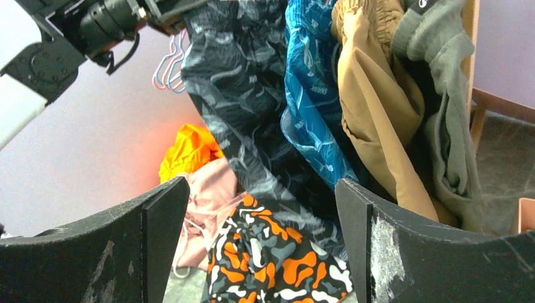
### In the approach direction, what's the distance between the fingertips and the shorts at pixel [252, 95] (m)?
around 0.248 metres

### Would the gripper have to move left or right to meet the shorts at pixel [252, 95]?
left

